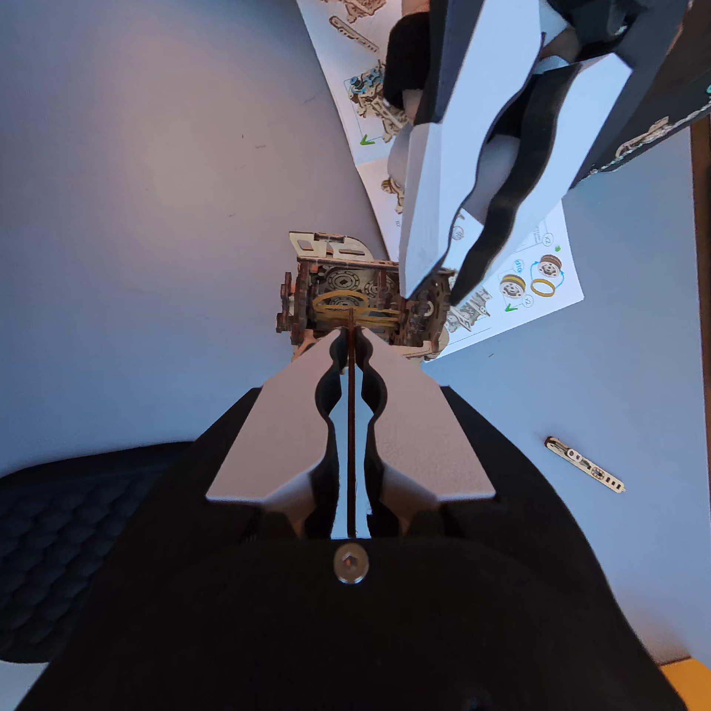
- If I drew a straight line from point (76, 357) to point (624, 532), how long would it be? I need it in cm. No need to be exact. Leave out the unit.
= 45
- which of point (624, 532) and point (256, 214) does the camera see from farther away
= point (624, 532)
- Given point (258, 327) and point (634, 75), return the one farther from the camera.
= point (258, 327)
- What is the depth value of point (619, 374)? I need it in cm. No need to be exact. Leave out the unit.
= 25
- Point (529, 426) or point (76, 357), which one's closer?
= point (76, 357)
